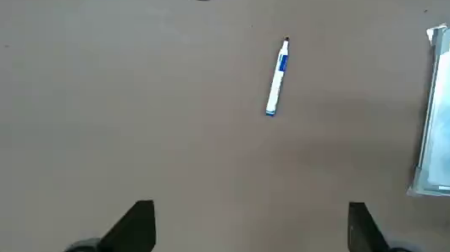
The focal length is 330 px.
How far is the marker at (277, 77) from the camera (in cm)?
56.1
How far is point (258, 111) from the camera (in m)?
0.572
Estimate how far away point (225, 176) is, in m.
0.583
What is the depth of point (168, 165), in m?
0.579
